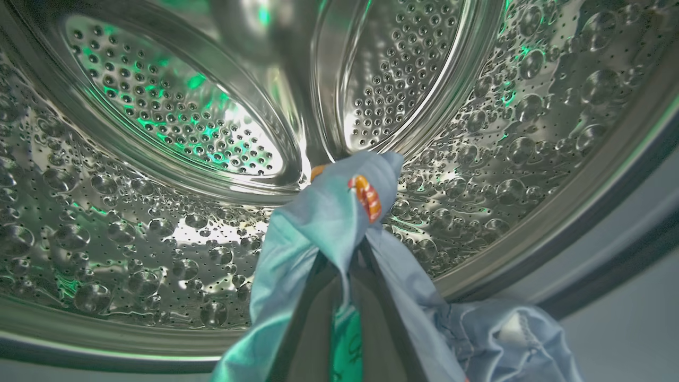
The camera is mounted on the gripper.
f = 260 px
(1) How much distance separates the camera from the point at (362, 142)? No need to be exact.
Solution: 35 centimeters
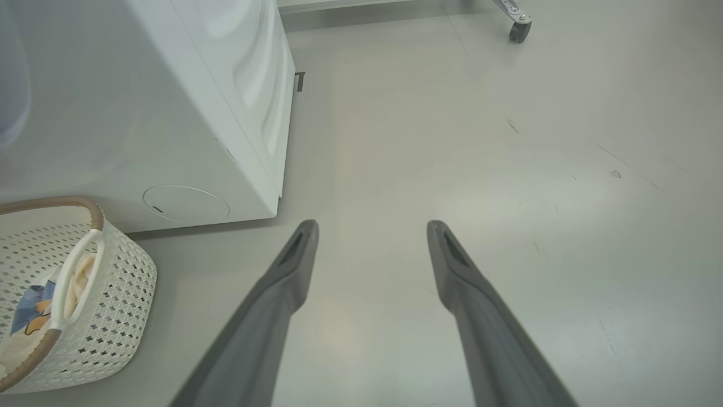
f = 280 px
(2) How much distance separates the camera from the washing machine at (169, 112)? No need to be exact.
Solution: 27 centimeters
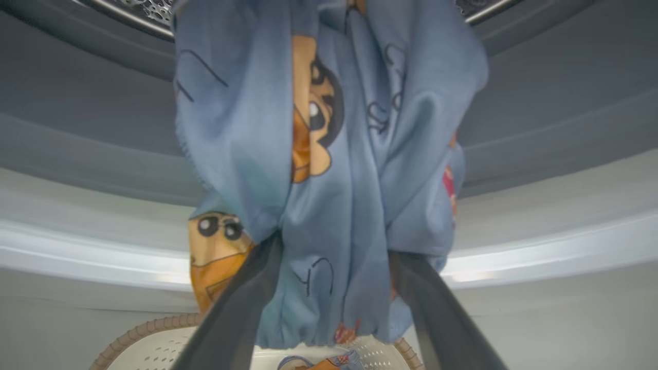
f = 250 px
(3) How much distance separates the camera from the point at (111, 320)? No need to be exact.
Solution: 27 centimeters
